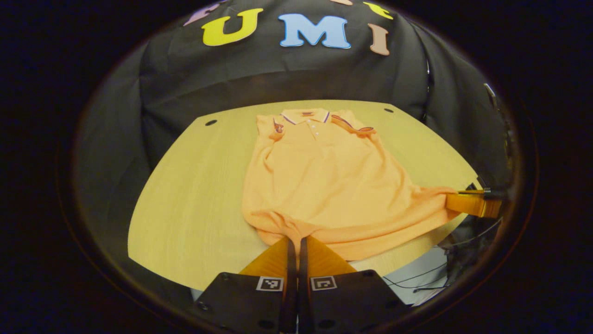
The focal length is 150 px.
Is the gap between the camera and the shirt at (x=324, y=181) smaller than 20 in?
yes
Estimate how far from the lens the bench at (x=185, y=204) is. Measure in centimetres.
About 25 cm.
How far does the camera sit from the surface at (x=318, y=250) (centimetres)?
I'd say 11 cm.
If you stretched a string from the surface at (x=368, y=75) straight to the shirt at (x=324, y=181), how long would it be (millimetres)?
Somewhere around 835 mm.
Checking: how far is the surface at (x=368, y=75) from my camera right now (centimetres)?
Estimated at 63 cm.
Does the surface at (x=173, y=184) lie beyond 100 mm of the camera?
yes
